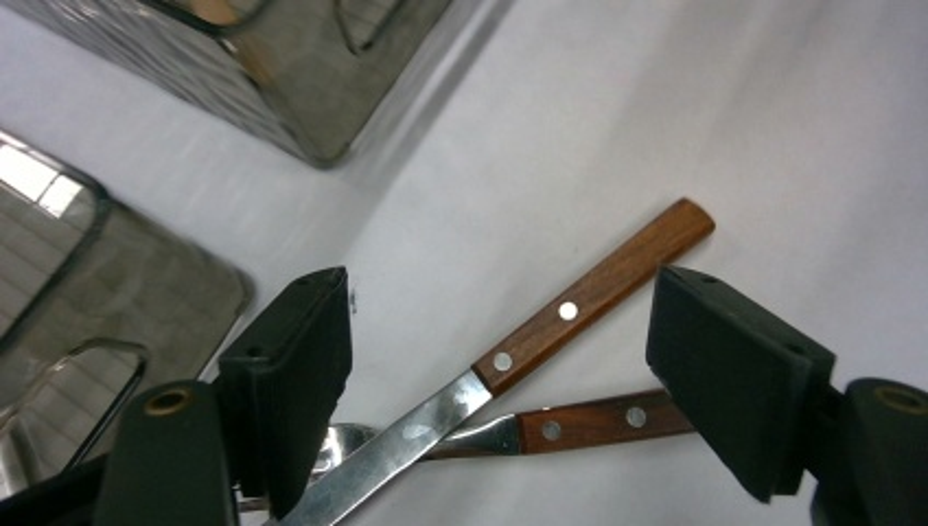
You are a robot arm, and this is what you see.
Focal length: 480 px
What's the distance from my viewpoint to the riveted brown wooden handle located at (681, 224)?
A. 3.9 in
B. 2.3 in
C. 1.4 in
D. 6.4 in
D. 6.4 in
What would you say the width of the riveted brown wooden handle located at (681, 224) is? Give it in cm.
1.4 cm
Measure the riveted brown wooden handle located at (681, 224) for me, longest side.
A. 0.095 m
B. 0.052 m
A. 0.095 m
